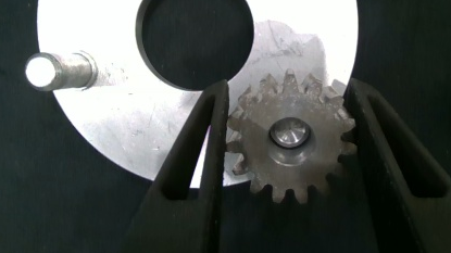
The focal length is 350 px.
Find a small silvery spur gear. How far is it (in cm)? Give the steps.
Pixel: (289, 122)
Opposite edges: (254, 191), (322, 86)
Apparent size = sqrt((322 - 254)^2 + (191 - 86)^2) = 125 px
Physical size: about 3.9 cm
Depth = focal length * physical size / apparent size = 350 * 3.9 / 125 = 10.9 cm
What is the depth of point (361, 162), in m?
0.103
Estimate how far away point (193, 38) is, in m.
0.156
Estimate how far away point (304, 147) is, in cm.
10.9
